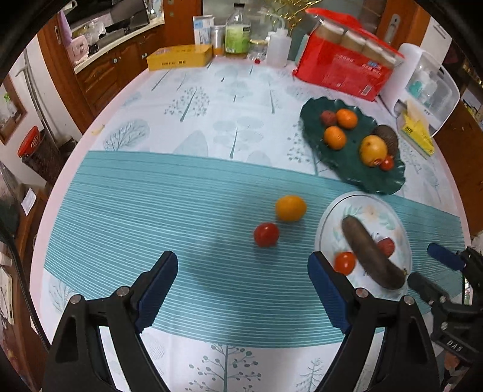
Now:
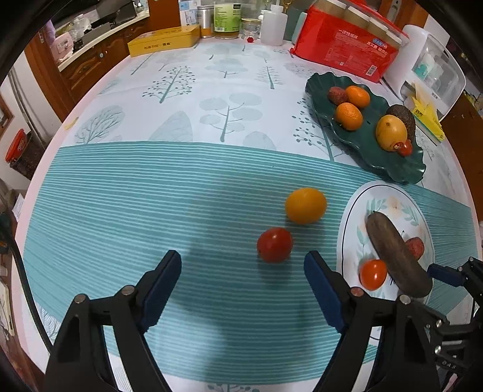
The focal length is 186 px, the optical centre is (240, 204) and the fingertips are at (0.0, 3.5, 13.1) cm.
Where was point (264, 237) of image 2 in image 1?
[259, 229]
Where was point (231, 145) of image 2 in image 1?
[238, 161]
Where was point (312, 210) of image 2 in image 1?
[294, 212]
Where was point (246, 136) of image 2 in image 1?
[250, 154]
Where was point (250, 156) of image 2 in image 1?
[251, 170]
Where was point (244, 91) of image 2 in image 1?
[250, 115]
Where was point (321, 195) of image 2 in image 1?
[302, 202]
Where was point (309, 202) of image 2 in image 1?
[292, 206]
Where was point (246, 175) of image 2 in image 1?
[248, 184]
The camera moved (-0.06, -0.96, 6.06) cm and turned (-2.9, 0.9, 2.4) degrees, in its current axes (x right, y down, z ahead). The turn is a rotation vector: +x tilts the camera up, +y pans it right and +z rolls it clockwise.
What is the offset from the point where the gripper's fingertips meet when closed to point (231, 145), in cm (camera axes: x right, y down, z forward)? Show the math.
In image 1: (238, 161)
Lens distortion: small
Corrected for the turn = (238, 161) rotated by (2.9, -0.9, -2.4) degrees = (233, 151)
Disparity in y = 151 − 145 = 6 px, too small to triangulate
Estimated depth ≈ 19.0 cm
Right of the camera ≈ -0.9 cm
Down from the camera ≈ -6.2 cm
From the fingertips = (right, down, depth) − fingertips = (-0.9, -6.2, 19.0) − (0.0, 3.5, 13.1) = (-0.9, -9.7, 5.9) cm
Would closing now pinch that exact spot? no
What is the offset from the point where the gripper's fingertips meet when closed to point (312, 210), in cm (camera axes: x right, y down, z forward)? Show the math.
In image 1: (294, 212)
Lens distortion: too large to triangulate
Estimated depth ≈ 13.8 cm
Right of the camera ≈ 5.6 cm
Down from the camera ≈ 0.5 cm
From the fingertips = (right, down, depth) − fingertips = (5.6, 0.5, 13.8) − (0.0, 3.5, 13.1) = (5.6, -3.0, 0.7) cm
Would closing now pinch that exact spot? no
